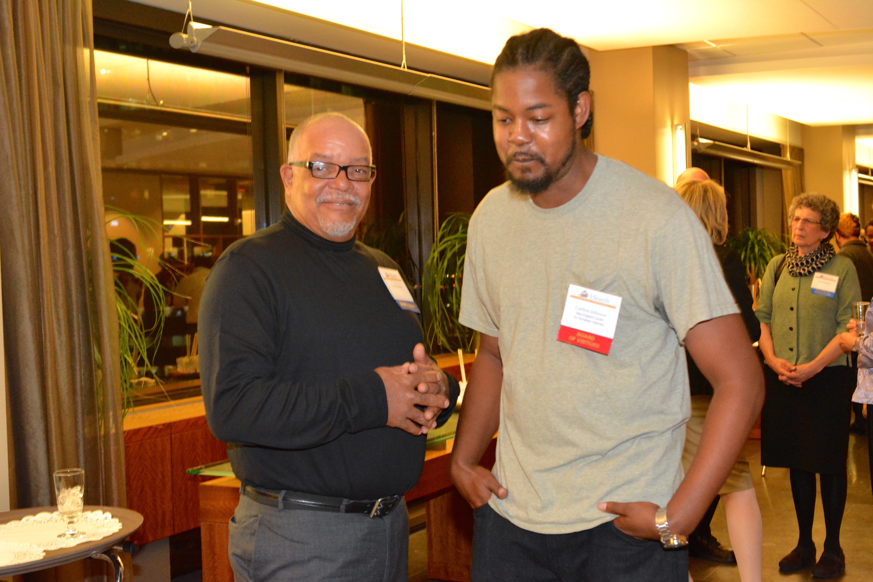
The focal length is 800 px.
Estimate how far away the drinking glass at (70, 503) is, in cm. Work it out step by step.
Endpoints: (68, 468), (73, 537)
Real size ~ 18.0 cm
Size in the image = sqrt((73 - 68)**2 + (537 - 468)**2) = 69 px
Distance from the camera = focal length * real size / size in the image = 800 * 18.0 / 69 = 208.7 cm
